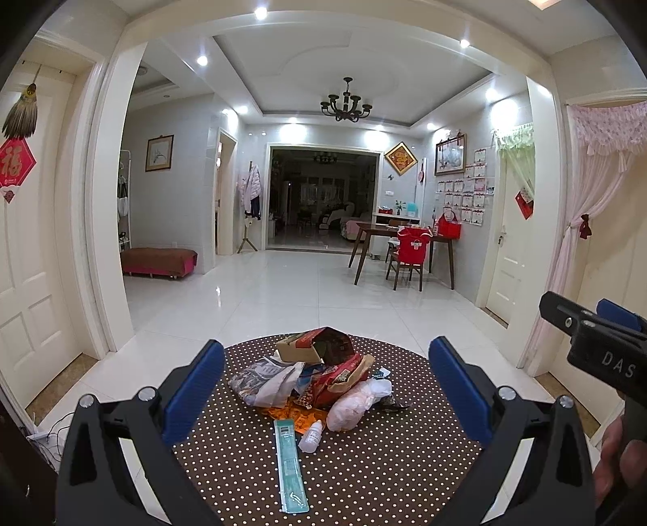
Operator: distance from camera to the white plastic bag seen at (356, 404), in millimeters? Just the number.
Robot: 324
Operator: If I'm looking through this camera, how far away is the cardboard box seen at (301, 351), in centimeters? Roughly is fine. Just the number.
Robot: 38
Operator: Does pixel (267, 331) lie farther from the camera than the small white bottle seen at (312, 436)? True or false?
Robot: True.
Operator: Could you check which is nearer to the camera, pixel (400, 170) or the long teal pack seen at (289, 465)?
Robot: long teal pack seen at (289, 465)
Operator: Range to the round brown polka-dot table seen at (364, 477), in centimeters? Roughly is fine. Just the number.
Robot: 24
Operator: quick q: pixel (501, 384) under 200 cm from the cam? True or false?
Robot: True.
